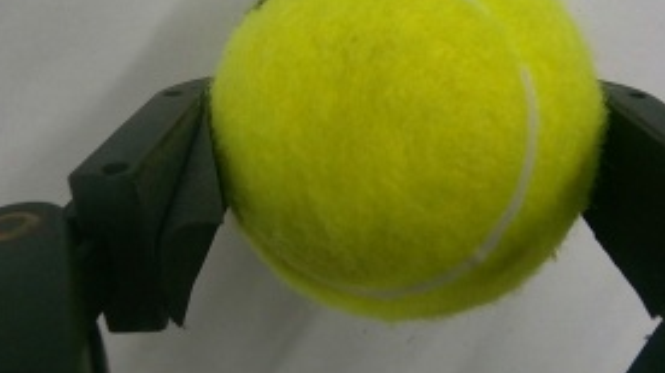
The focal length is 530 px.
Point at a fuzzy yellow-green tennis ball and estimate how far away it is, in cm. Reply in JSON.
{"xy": [408, 114], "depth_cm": 6.0}
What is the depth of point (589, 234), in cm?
15.2
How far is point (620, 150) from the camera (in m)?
0.09
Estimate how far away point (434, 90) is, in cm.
6.0
